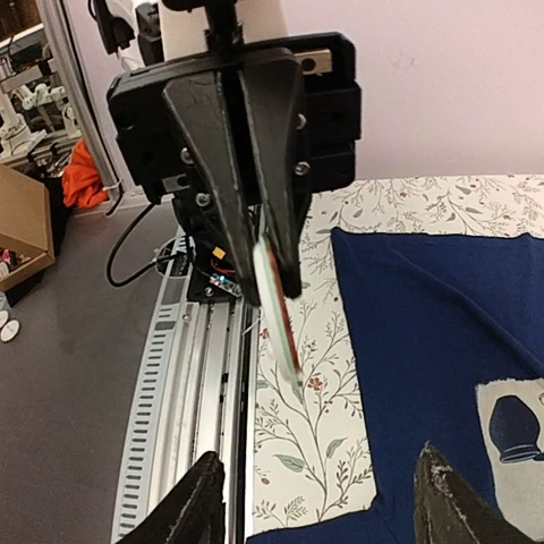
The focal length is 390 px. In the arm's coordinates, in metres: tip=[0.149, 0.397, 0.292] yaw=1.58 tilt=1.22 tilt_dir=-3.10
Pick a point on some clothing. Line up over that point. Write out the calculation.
Clothing: pixel (499, 356)
Spot straight below the gripper: (343, 542)
Offset right in the image ~ 0.194 m
Offset up in the image ~ 0.186 m
Image right, in the arm's axes = (cos(yaw), sin(yaw)) = (cos(1.58), sin(1.58)) = (-0.009, 1.000)
Image up, in the arm's axes = (-sin(yaw), cos(yaw)) = (-1.000, -0.009)
Move = offset right * image right + offset up * image up = 0.194 * (-0.009, 1.000) + 0.186 * (-1.000, -0.009) = (-0.188, 0.192) m
New position = tip + move = (0.149, 0.397) + (-0.188, 0.192) = (-0.039, 0.589) m
Distance to move = sqrt((-0.188)**2 + 0.192**2) = 0.269 m
Already lined up (within 0.02 m)? 0.269 >= 0.02, so no
